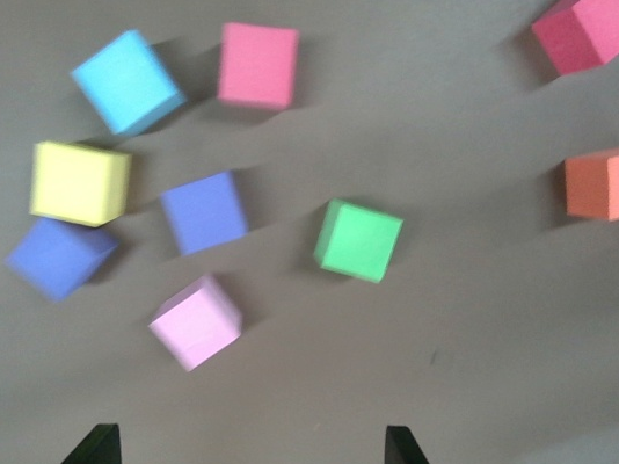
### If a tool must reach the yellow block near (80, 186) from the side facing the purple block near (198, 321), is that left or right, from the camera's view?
right

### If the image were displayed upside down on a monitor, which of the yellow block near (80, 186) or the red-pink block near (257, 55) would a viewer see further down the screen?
the red-pink block

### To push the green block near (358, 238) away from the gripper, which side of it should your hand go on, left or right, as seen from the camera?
left

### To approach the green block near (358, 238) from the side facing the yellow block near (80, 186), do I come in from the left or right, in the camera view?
left

